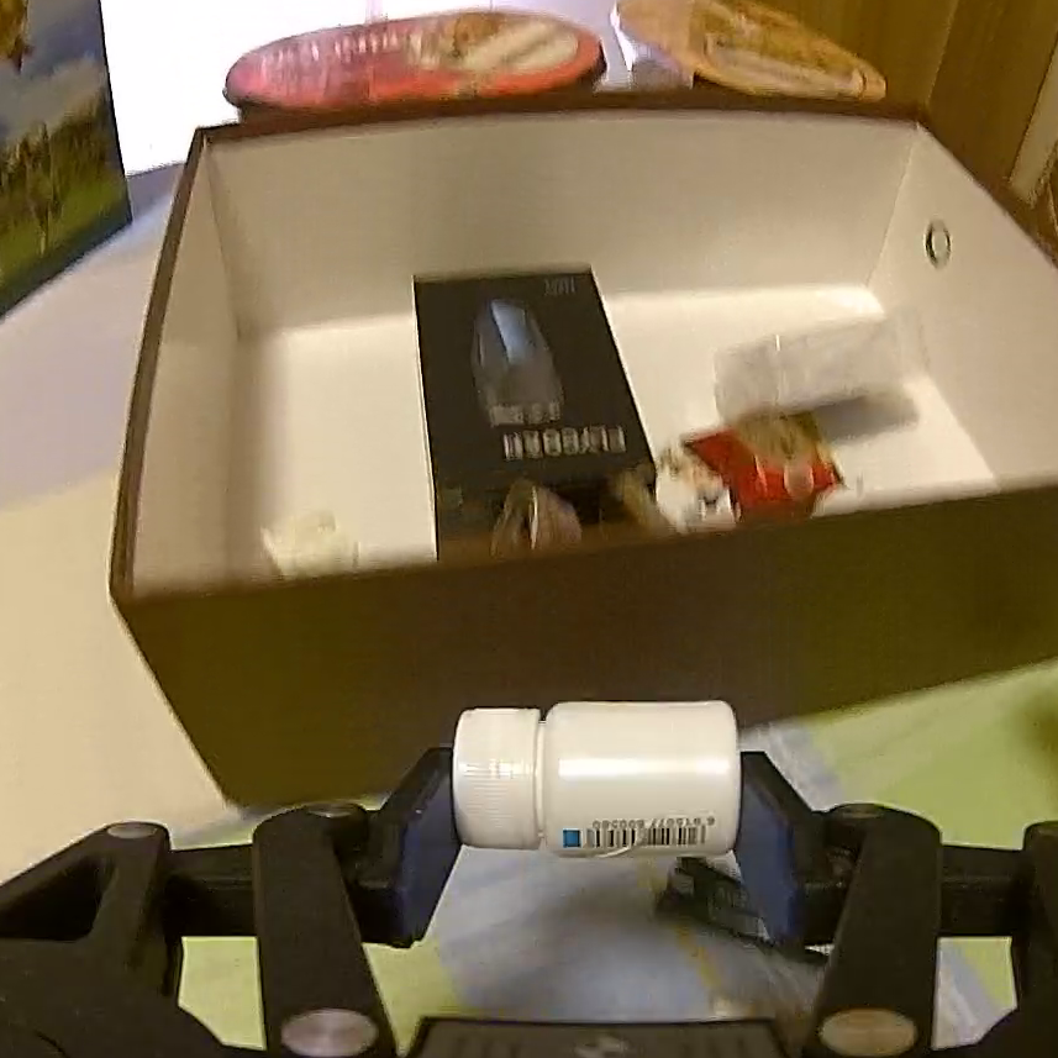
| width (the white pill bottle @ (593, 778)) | 0.024 m |
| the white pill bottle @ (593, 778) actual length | 0.044 m |
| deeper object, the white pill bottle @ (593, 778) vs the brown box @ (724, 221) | the brown box |
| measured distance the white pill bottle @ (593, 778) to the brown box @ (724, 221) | 0.359 m |
